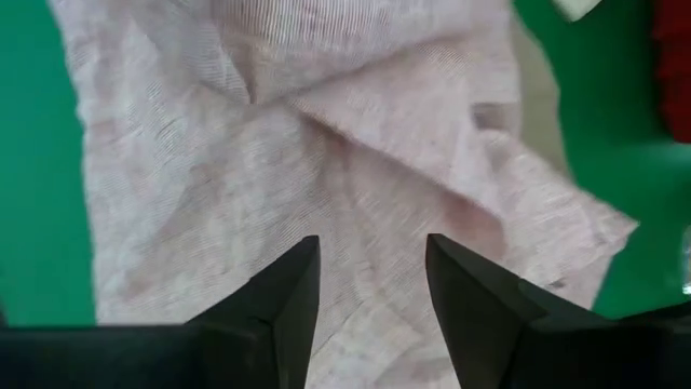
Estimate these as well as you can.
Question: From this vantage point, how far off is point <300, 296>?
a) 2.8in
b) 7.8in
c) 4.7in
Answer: a

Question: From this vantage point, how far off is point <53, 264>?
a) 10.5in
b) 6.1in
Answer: a

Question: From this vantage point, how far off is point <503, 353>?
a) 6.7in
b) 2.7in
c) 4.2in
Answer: b

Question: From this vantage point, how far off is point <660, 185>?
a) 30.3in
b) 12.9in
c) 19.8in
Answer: b

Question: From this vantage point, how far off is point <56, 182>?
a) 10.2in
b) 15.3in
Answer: a

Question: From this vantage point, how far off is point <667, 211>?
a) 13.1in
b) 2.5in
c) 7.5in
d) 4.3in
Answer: a

